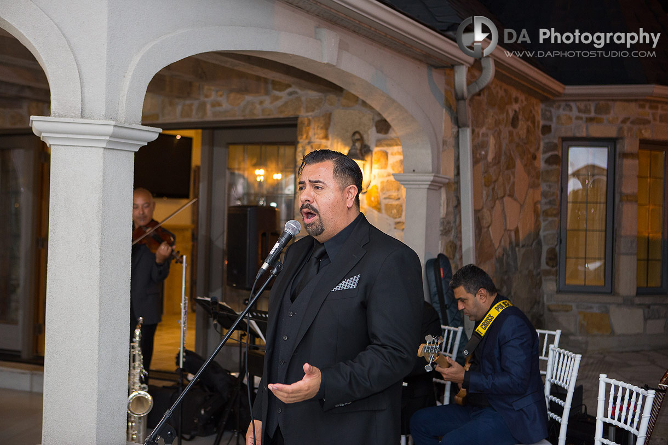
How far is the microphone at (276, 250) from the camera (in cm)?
206.2
